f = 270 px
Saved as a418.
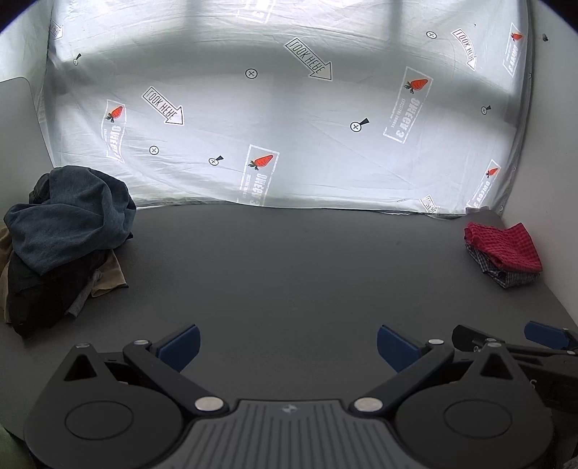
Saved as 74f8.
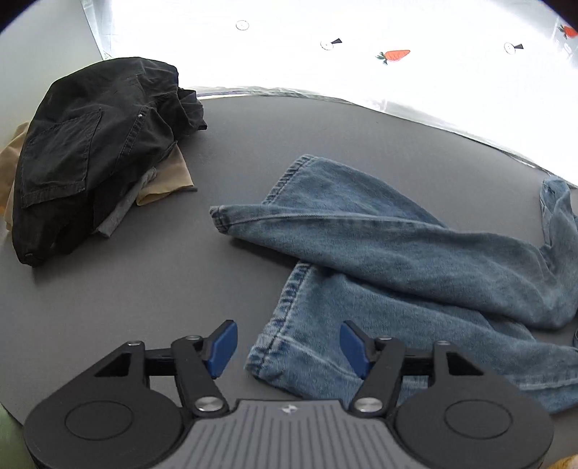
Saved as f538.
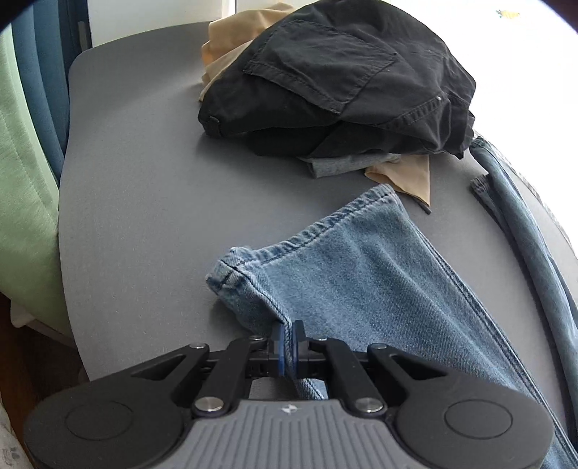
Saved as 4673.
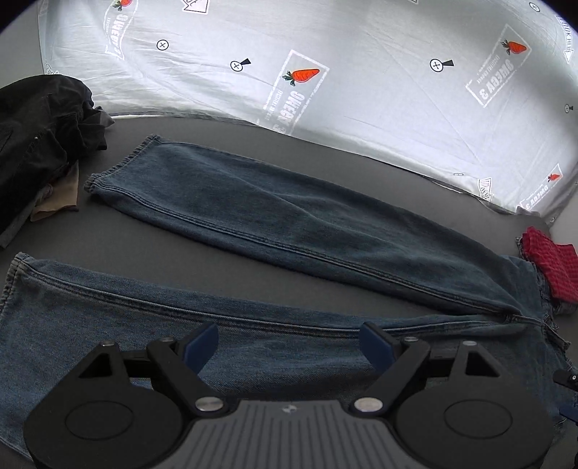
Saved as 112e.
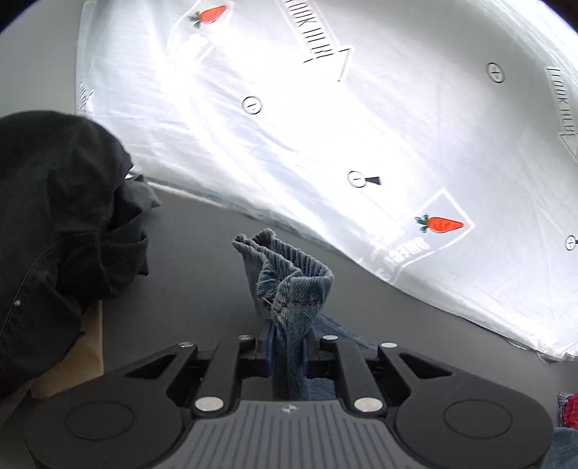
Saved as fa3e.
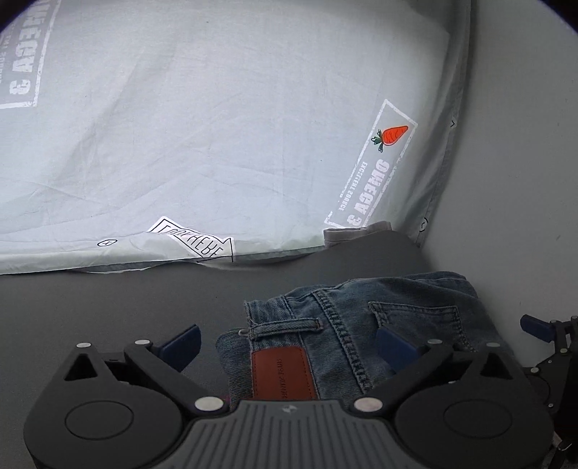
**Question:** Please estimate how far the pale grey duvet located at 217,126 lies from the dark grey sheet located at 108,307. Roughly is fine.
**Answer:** 10 in

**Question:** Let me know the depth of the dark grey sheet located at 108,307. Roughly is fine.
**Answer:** 10 in

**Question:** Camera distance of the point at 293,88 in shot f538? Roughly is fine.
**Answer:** 9 in

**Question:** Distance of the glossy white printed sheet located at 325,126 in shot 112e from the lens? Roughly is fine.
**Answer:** 13 in

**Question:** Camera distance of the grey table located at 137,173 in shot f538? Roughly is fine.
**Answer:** 11 in

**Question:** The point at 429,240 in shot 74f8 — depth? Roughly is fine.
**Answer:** 11 in

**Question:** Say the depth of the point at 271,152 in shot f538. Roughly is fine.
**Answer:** 11 in

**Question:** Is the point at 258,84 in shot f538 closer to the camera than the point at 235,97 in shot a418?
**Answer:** yes

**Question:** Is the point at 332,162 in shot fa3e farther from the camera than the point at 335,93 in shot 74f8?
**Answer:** no

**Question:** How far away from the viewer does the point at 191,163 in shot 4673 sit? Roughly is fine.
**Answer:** 15 in

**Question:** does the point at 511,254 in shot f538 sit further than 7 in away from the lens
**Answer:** yes

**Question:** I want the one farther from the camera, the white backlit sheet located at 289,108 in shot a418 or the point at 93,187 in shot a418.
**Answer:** the white backlit sheet located at 289,108 in shot a418

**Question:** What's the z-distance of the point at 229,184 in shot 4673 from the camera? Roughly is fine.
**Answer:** 14 in

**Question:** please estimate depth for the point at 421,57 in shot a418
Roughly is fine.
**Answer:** 20 in

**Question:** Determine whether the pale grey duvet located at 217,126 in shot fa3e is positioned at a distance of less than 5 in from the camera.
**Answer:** no

